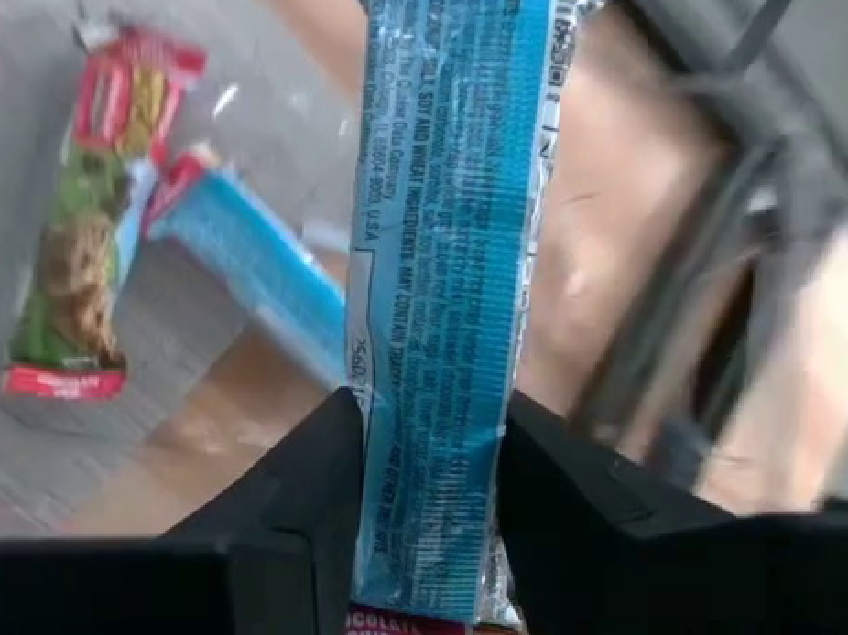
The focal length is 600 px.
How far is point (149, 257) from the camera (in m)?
0.212
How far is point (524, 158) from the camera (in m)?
0.079
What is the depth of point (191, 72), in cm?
21.2
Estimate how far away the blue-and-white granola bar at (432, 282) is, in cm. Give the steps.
Real span ≈ 2.6 cm
Edge pixels: (348, 266), (528, 301)
Apparent span = √((528 - 348)² + (301 - 266)²) = 183 px
Distance from the camera = focal length · real span / apparent span = 600 · 2.6 / 183 = 8.5 cm
